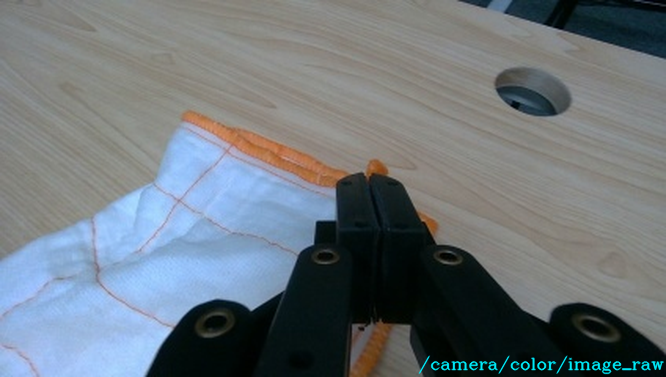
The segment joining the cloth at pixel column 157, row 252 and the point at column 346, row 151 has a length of 111 mm.
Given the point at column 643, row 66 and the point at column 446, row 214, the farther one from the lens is the point at column 643, row 66.
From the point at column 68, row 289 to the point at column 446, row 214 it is 176 mm.
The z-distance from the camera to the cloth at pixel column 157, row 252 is 154 mm.
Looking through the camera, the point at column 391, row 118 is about 215 mm away.
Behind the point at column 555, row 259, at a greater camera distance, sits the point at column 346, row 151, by 37 mm.
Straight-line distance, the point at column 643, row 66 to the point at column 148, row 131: 343 mm.
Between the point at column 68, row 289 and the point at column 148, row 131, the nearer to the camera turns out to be the point at column 68, row 289.
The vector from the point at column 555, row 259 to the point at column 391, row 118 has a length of 117 mm.
